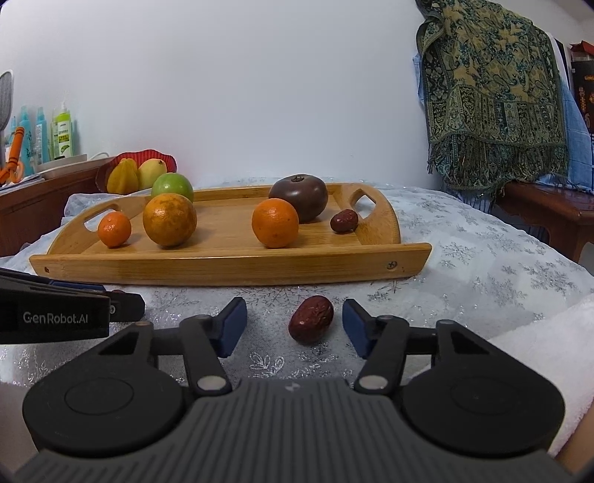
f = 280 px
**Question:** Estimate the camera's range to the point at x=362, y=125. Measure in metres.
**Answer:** 0.714

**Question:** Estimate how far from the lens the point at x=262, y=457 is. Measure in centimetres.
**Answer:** 3.6

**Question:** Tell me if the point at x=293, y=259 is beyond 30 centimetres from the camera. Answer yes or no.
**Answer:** No.

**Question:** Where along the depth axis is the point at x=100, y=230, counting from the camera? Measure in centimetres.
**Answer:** 24.9

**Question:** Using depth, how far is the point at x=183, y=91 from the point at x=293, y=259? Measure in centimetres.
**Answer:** 72.7

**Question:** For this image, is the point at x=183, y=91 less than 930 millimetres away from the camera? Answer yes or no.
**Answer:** Yes.

